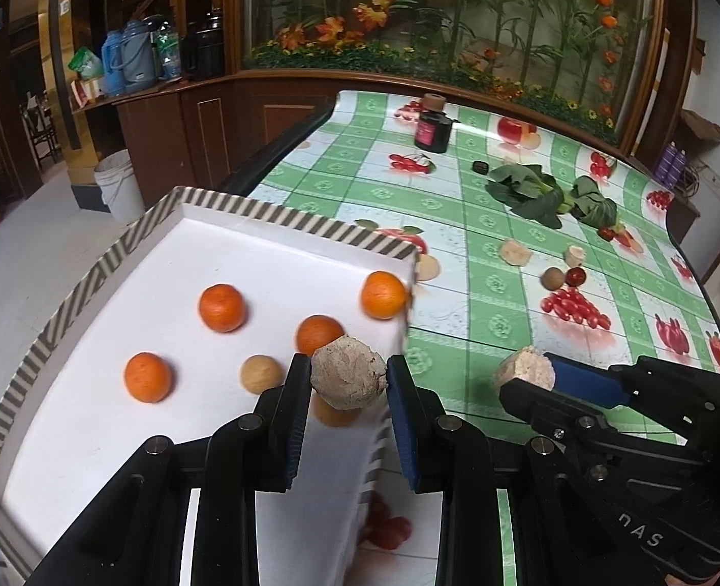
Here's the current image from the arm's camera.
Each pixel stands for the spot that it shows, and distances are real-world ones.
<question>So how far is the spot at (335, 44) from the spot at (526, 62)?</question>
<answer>79.0 centimetres.</answer>
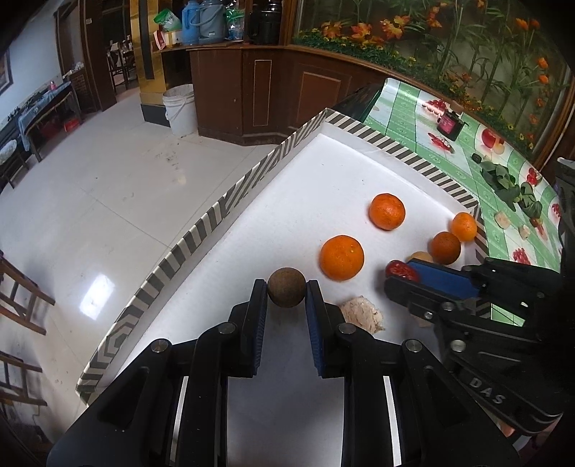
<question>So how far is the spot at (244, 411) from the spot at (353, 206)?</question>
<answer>18.1 centimetres.</answer>
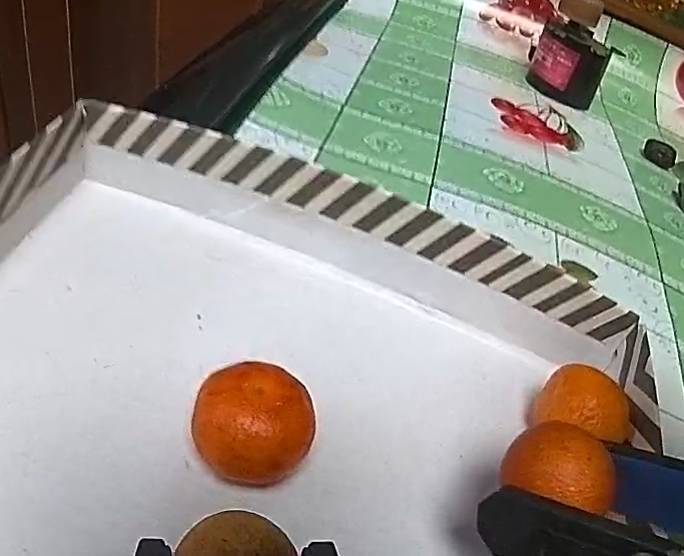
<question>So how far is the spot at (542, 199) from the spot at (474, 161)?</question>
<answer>4.3 centimetres.</answer>
